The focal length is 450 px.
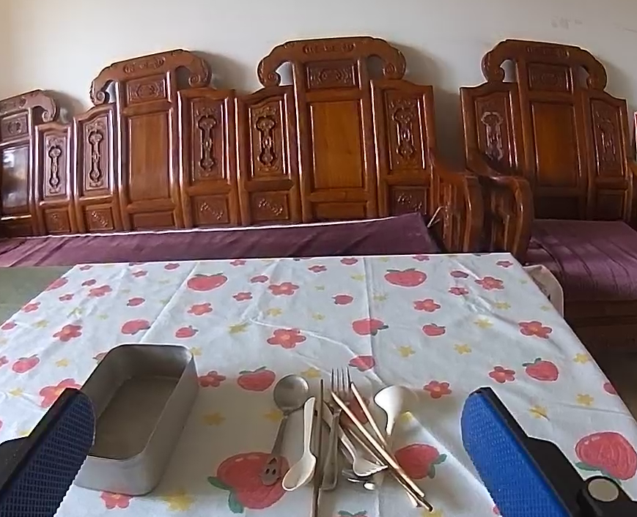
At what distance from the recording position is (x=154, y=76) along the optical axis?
5.129 feet

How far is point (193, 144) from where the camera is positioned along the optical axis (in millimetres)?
1602

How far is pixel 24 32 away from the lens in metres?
1.541

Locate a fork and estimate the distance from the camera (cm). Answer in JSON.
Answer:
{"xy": [341, 398], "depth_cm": 53.5}

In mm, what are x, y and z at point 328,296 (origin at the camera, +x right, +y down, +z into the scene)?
(18, 66, 794)

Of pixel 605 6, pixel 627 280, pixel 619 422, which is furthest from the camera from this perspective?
pixel 605 6

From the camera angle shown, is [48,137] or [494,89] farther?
[48,137]

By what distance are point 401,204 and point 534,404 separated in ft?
3.728

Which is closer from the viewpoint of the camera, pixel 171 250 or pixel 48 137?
pixel 171 250

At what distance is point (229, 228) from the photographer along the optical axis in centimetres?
155.5

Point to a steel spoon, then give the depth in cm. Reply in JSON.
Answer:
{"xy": [287, 398], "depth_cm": 53.5}

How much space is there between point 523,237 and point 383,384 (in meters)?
0.634

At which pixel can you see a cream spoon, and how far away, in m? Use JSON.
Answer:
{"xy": [308, 459], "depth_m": 0.439}

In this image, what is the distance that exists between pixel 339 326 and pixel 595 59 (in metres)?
1.515

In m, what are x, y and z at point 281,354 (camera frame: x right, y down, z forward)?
(-0.051, 0.136, 0.629)

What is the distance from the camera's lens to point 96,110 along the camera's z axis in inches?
63.63

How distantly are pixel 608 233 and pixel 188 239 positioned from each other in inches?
56.12

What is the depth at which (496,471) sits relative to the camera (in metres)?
0.091

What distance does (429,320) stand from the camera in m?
0.695

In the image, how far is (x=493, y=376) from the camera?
0.549 metres
